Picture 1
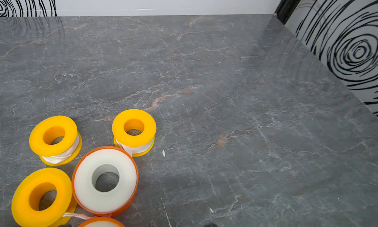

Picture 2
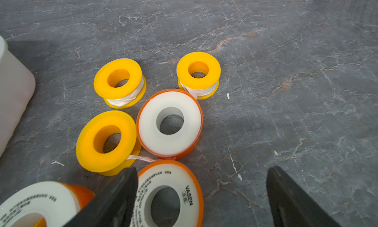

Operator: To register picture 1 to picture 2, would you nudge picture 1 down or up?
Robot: up
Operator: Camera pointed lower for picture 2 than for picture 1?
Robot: yes
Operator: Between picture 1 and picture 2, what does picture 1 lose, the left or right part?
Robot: left
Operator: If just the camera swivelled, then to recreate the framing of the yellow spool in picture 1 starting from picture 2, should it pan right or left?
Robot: right
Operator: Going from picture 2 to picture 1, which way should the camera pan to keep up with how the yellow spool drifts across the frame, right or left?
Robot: left
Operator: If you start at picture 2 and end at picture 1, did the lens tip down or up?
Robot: up
